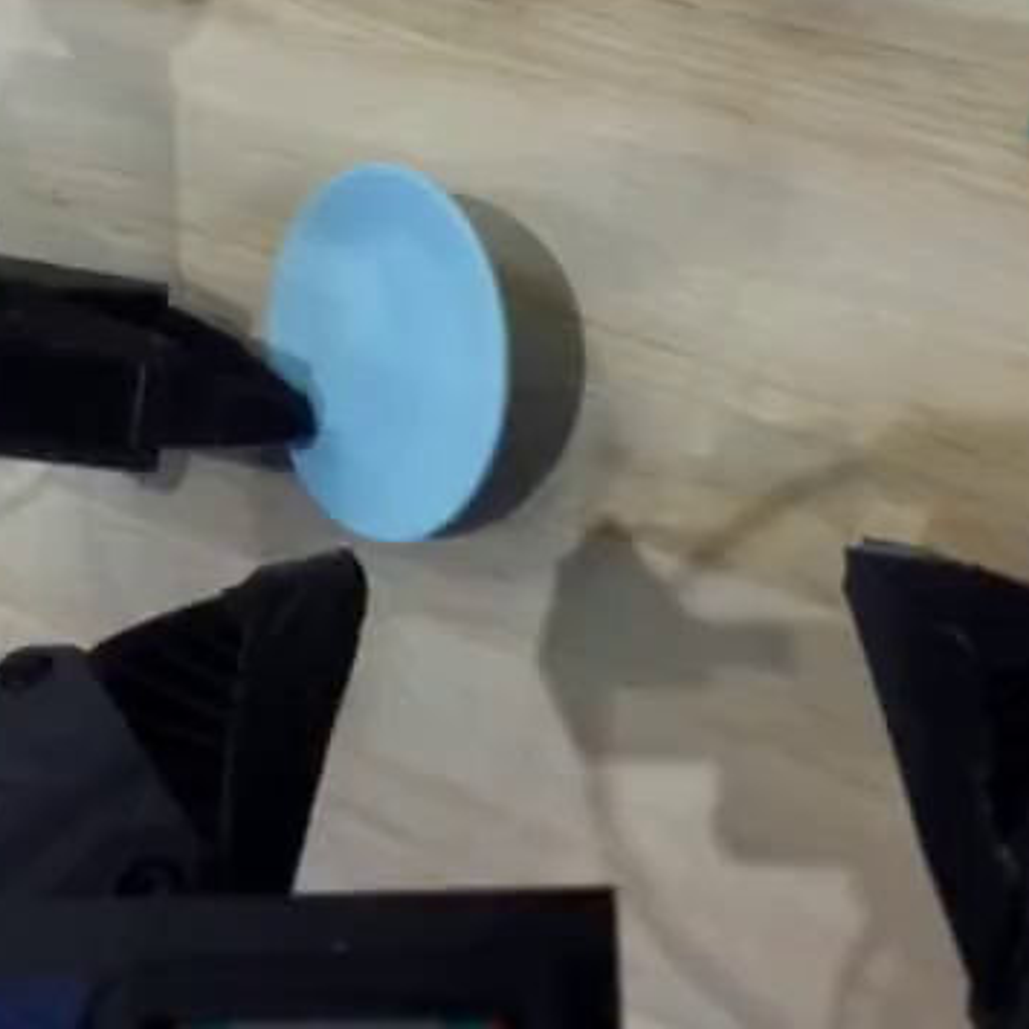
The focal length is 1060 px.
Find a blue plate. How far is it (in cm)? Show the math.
Location: (389, 323)
Edges: (349, 172), (434, 534)
Span in the image = sqrt((434 - 349)^2 + (534 - 172)^2) = 372 px
Actual span ≈ 11.5 cm
Distance = focal length * actual span / span in the image = 1060 * 11.5 / 372 = 32.8 cm
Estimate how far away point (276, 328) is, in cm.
35.7
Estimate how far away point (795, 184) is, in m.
0.33
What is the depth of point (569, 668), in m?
0.34
